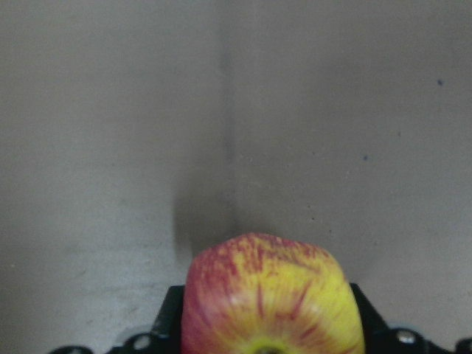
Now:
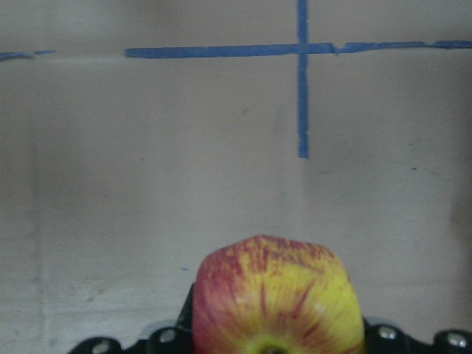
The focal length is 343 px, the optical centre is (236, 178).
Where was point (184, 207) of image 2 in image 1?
out of view
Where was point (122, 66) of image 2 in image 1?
out of view
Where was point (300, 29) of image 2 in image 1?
out of view
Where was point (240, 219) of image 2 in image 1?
out of view
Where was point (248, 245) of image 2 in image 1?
moved
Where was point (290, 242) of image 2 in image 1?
moved
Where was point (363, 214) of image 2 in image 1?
out of view
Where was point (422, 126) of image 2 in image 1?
out of view
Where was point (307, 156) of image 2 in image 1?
out of view
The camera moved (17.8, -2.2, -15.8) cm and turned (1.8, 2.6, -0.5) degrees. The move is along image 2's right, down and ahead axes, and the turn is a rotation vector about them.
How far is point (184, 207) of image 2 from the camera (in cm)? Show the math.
In image 1: out of view, so can't triangulate
Depth by eye ≈ 32.1 cm
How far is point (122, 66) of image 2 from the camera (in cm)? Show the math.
In image 1: out of view, so can't triangulate
Depth by eye ≈ 31.3 cm
